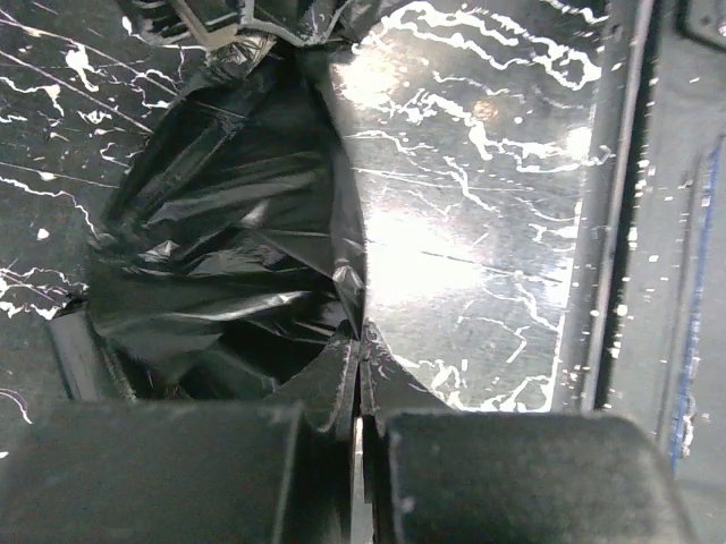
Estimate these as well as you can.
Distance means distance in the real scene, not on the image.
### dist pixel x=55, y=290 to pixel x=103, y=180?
~2.2 in

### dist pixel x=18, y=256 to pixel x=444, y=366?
~8.7 in

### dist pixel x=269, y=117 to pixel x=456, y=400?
~7.4 in

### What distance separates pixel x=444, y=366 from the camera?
It's 10.1 in away.

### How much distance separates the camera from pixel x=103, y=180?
Its depth is about 8.2 in.

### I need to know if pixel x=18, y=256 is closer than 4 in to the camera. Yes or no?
No.

